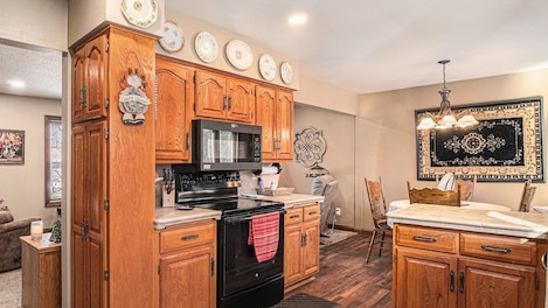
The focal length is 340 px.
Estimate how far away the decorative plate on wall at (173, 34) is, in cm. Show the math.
Edges: (171, 20), (171, 53)
True size ~ 26.9 cm
Size in pixels = 53 - 20 = 33 px
Depth = focal length * true size / size in pixels = 340 * 26.9 / 33 = 277.2 cm
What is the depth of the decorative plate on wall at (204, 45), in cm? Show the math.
Edges: (206, 31), (206, 63)
True size ~ 28.9 cm
Size in pixels = 63 - 31 = 32 px
Depth = focal length * true size / size in pixels = 340 * 28.9 / 32 = 307.1 cm
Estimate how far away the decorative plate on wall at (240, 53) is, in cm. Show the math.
Edges: (239, 39), (239, 70)
True size ~ 31.3 cm
Size in pixels = 70 - 39 = 31 px
Depth = focal length * true size / size in pixels = 340 * 31.3 / 31 = 343.3 cm
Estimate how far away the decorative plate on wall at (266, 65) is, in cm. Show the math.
Edges: (267, 53), (267, 81)
True size ~ 30.3 cm
Size in pixels = 81 - 53 = 28 px
Depth = focal length * true size / size in pixels = 340 * 30.3 / 28 = 367.9 cm
